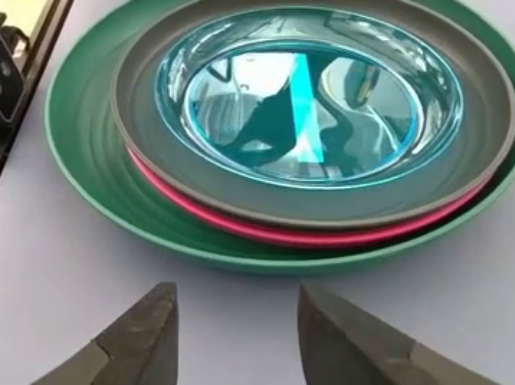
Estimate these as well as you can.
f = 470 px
Q: Comparing the green plate at (97, 158) with the pink plate at (295, 237), which one lies farther from the fingertips of the gripper?
1. the green plate
2. the pink plate
A: 1.
Q: The blue plate at (314, 94) is the target. Which way does the dark grey plate at (485, 130) have to move in the image to reach it, right or left?
1. right
2. left
A: 2.
Q: Is the pink plate at (295, 237) down or up from the dark grey plate at (485, 130), going by the image?
1. down
2. up
A: 1.
Q: In this photo, would you say the green plate at (97, 158) is down or up from the blue plate at (314, 94)?
1. down
2. up
A: 1.
Q: If the gripper moves 400 mm forward, will its fingertips overshoot the blue plate at (314, 94)?
1. No
2. Yes
A: 2.
